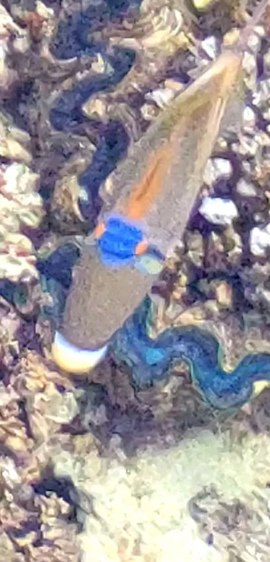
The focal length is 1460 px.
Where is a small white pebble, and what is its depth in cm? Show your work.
Location: (218, 210)
Endpoints: (200, 205), (237, 216)
Span in the image = √((237 - 200)² + (216 - 205)²) = 39 px
Actual span ≈ 1.9 cm
Depth = focal length · actual span / span in the image = 1460 · 1.9 / 39 = 71.1 cm
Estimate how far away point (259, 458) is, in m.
0.751
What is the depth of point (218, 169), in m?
0.720
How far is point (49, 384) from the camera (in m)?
0.737
